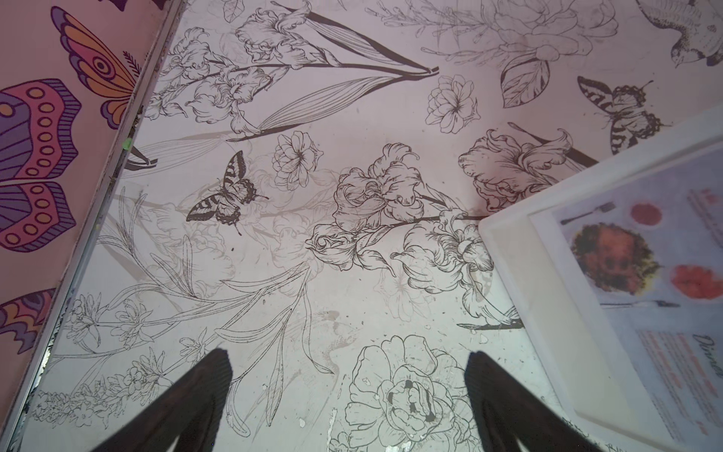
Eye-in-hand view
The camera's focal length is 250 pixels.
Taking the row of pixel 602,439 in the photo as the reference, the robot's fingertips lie above it.
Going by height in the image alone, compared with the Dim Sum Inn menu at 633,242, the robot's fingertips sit lower.
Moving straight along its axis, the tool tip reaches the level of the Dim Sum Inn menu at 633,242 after 5 cm.
